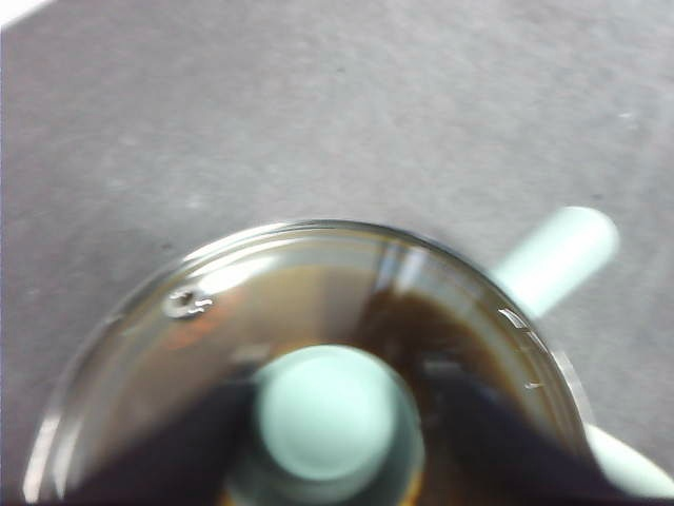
depth from camera for the spot at pixel 101,460
Measure in cm. No need to be exact.
14 centimetres
In this picture, how far from the camera is the spot at pixel 535,273, in cm? No need to be exact.
20 centimetres
Depth-wise, which is further back, the spot at pixel 211,482 or the knob near 332,416?
The knob near 332,416
How far is the knob near 332,416 to the spot at pixel 101,460, in cm? No need to be exact.
8 centimetres
Of the spot at pixel 427,293 and the spot at pixel 560,67, which lies nearer to the camera?
The spot at pixel 427,293
